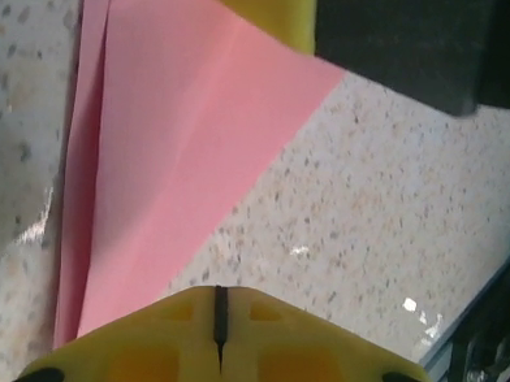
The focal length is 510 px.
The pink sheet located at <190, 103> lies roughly 2 in from the fingertips.
